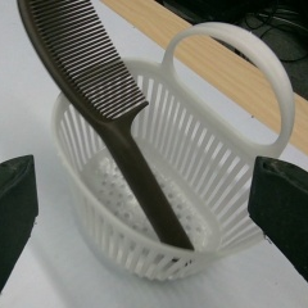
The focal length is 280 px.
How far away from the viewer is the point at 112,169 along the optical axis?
0.234 metres

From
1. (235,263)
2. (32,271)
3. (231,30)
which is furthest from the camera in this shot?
(235,263)

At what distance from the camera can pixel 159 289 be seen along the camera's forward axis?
19.8 centimetres

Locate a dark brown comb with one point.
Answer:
(105,109)

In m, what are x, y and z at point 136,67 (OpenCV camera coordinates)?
(-0.012, -0.060, 0.192)

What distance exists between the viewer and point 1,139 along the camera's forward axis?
9.88 inches

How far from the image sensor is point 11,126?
0.855 ft

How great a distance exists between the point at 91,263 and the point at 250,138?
0.631ft

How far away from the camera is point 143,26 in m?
0.399

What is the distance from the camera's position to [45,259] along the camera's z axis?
197 mm

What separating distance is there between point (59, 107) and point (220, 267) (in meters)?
0.161

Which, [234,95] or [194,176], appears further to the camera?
[234,95]

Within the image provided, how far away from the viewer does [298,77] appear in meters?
1.423

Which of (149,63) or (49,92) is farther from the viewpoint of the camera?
(49,92)

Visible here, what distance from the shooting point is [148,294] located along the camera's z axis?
195mm

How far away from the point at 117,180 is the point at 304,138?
217mm

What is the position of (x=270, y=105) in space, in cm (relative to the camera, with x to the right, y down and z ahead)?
(12.8, -5.4, 32.9)
